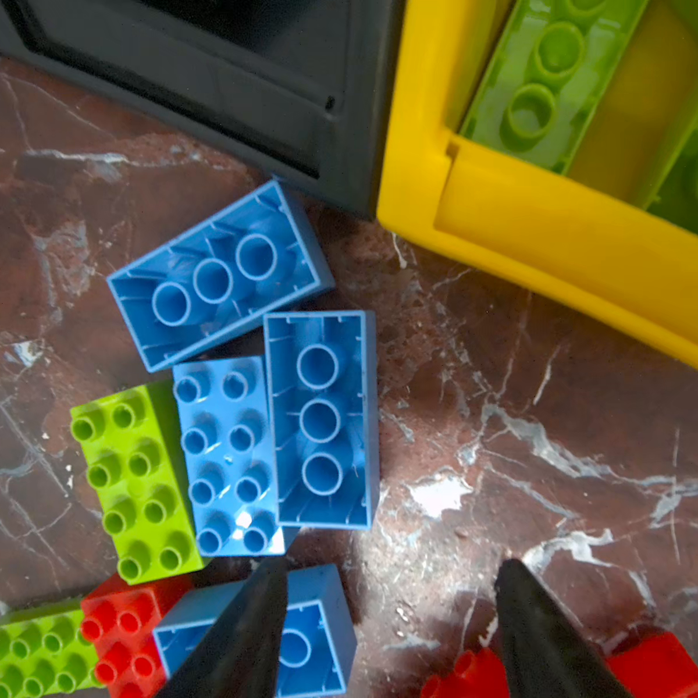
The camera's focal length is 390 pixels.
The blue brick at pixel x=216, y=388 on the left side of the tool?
yes
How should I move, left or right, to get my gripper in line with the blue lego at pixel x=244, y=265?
The blue lego at pixel x=244, y=265? left.
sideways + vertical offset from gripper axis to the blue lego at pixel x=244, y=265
The gripper should go 4.5 centimetres left and 5.5 centimetres up.
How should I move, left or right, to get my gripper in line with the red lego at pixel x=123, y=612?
Left.
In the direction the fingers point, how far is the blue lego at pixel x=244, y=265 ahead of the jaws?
About 5.7 centimetres along the axis.
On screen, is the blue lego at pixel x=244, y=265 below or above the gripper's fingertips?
The blue lego at pixel x=244, y=265 appears above the gripper's fingertips in the picture.
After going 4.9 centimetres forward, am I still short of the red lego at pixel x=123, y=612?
no
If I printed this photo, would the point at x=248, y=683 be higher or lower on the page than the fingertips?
In the photo, the point at x=248, y=683 appears lower than the fingertips.
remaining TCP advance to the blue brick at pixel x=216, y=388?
4.8 centimetres in the pointing direction.
